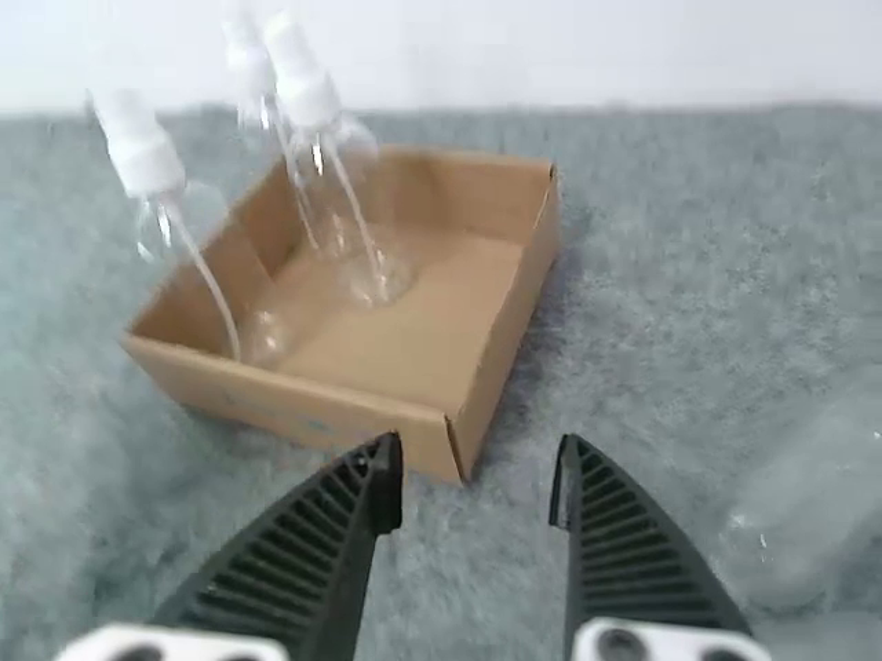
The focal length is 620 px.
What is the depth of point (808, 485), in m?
0.252
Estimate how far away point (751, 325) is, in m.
0.307
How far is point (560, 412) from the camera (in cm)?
29.1
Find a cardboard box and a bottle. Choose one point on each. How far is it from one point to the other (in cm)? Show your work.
Cardboard box: pixel (418, 365), depth ≈ 31.8 cm
Bottle: pixel (332, 152), depth ≈ 27.9 cm
Gap in the image plane ≈ 10.4 cm
Depth gap = 31.8 − 27.9 = 3.9 cm
Straight-line distance = √(gap in the image plane² + depth gap²) = √(10.4² + 3.9²) = 11.1 cm
